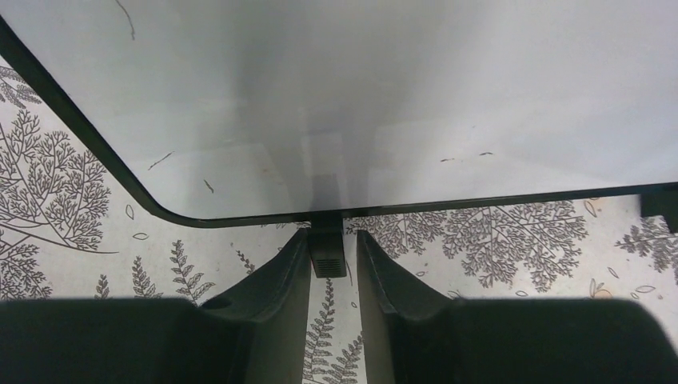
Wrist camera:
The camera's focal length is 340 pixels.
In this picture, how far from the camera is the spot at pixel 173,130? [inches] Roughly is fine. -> Around 4 in.
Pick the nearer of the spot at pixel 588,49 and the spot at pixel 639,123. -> The spot at pixel 588,49.
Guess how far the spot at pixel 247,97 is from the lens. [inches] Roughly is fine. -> Around 3 in.
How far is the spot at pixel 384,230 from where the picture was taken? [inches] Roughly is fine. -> Around 6 in.
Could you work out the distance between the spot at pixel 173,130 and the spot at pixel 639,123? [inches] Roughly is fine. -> Around 5 in.
